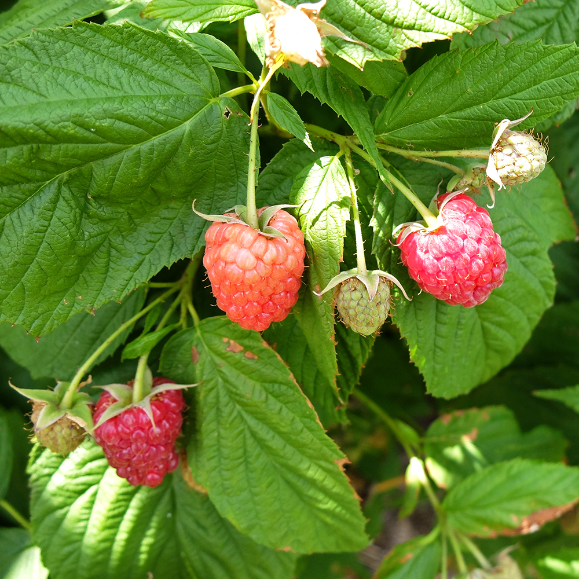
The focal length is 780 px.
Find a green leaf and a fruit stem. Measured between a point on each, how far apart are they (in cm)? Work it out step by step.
Green leaf: at (321, 250), depth ≈ 15.4 cm
Fruit stem: at (253, 147), depth ≈ 15.0 cm
Gap across the image ≈ 2.4 cm
Depth gap = 15.4 − 15.0 = 0.4 cm
Distance = √(gap across the image² + depth gap²) = √(2.4² + 0.4²) = 2.4 cm
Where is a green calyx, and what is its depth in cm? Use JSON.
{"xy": [129, 398], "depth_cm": 18.0}
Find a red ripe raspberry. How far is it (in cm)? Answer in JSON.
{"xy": [255, 270], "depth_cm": 14.4}
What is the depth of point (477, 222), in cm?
15.5
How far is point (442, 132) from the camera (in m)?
0.16
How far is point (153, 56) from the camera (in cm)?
15.9
